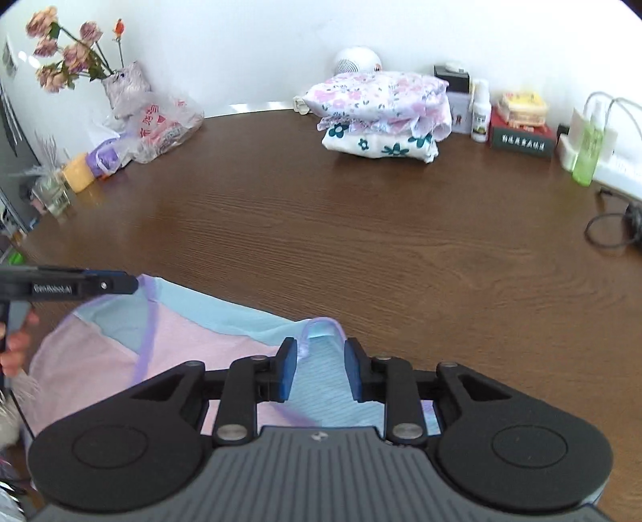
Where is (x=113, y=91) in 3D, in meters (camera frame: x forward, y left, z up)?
(0.577, 0.592, 0.511)

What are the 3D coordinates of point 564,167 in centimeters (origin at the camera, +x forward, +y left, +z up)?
(31.3, -35.8, 15.4)

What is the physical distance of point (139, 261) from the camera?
12.89 inches

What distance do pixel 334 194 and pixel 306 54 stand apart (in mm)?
366

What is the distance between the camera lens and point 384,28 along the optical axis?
1.242ft

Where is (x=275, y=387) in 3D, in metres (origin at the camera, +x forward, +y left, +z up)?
(0.088, 0.014, -0.036)

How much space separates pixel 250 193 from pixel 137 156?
415mm

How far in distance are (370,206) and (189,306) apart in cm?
21.0

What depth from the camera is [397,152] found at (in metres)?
0.34

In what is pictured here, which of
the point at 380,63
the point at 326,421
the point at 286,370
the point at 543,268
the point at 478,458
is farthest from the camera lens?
the point at 380,63

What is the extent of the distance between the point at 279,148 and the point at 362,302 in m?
0.32

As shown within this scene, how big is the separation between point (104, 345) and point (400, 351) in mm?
287

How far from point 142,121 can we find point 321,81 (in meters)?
0.49

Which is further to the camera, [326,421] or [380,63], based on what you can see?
[380,63]

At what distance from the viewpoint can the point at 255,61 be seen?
52.3 centimetres

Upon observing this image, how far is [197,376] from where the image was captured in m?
0.08

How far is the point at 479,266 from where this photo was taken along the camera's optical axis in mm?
238

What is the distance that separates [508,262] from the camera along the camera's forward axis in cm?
23.6

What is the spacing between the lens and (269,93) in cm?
57.9

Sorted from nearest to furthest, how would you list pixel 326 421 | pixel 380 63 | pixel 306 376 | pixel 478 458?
1. pixel 478 458
2. pixel 326 421
3. pixel 306 376
4. pixel 380 63

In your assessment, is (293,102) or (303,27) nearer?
(303,27)

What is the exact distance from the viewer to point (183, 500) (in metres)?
0.04

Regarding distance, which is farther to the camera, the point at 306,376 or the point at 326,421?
the point at 306,376
